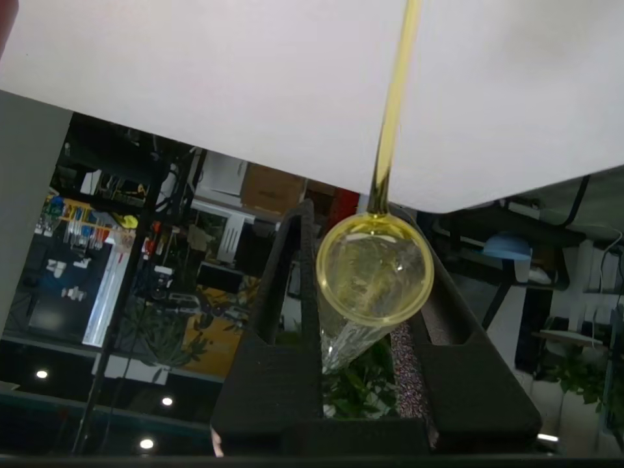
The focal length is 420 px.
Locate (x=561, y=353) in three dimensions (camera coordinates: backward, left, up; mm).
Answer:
(-2735, -1638, -787)

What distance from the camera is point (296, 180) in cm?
248.0

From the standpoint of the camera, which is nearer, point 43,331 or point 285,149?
point 285,149

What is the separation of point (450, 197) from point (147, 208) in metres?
1.343

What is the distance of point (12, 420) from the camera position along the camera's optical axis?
11.628ft

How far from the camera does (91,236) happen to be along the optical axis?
215.5 cm

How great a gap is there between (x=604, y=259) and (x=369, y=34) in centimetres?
299.3

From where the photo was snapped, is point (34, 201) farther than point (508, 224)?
No

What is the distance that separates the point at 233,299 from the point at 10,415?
2.392 meters

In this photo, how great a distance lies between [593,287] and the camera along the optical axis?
2.590 m

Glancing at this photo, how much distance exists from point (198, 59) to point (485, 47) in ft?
0.576

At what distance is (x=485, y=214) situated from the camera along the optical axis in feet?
5.955

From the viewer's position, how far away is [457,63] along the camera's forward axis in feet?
0.664

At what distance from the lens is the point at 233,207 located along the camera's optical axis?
2752 mm

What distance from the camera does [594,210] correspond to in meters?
2.298

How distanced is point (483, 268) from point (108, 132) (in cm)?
185.1

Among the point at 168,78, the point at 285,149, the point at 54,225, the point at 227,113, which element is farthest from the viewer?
the point at 54,225

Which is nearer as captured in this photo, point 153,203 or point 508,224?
point 153,203

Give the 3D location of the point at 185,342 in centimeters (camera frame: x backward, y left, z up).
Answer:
(-350.8, 105.7, -90.9)

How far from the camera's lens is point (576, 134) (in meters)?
0.237

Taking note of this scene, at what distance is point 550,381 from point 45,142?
10.235 feet

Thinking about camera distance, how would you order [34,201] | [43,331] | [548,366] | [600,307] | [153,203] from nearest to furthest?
[34,201]
[153,203]
[600,307]
[548,366]
[43,331]

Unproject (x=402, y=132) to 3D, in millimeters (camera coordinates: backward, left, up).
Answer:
(-299, -64, 72)
